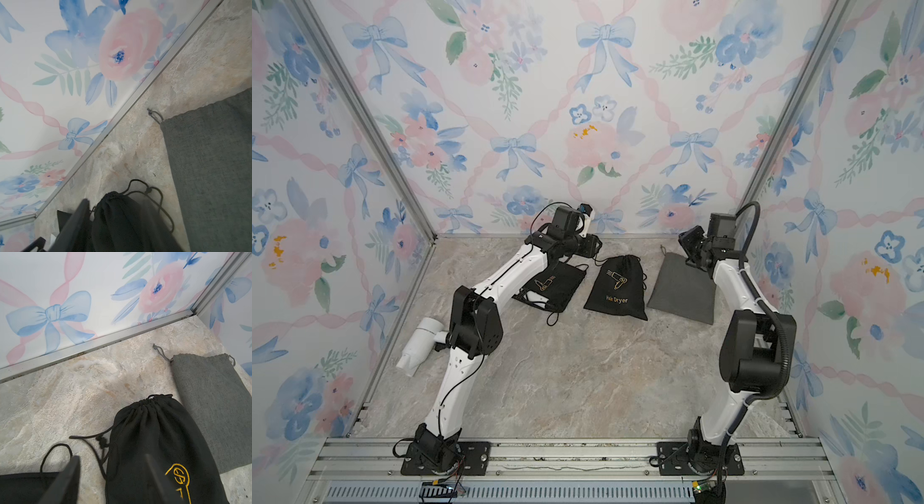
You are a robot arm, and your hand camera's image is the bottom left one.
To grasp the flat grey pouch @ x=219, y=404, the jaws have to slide right.
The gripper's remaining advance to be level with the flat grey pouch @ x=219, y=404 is 0.197 m.
